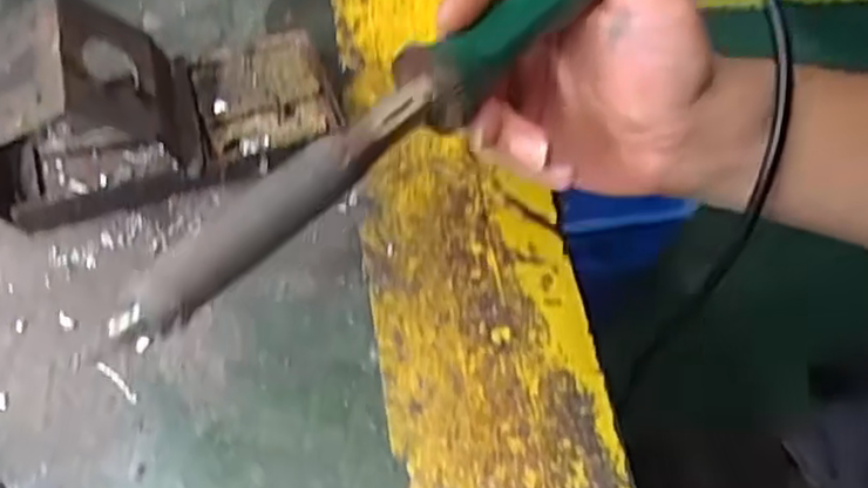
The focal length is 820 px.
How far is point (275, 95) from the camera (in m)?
0.39
